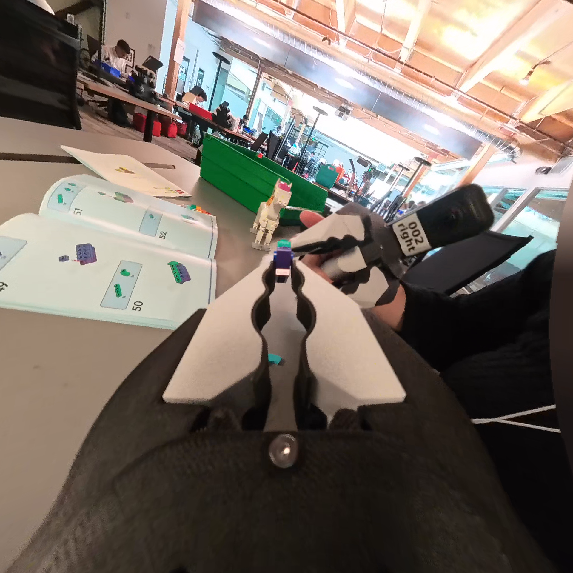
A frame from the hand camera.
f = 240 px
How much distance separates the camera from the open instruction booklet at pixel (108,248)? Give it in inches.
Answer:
Approx. 8.8 inches.
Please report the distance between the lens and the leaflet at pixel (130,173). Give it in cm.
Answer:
Approx. 43.6 centimetres.
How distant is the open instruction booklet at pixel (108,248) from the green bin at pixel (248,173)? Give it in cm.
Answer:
Approx. 39.2 centimetres.
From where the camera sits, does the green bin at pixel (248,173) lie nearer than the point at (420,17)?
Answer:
Yes.
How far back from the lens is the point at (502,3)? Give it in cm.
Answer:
Approx. 301.1 centimetres.
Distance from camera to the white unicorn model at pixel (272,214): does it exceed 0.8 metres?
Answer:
No.
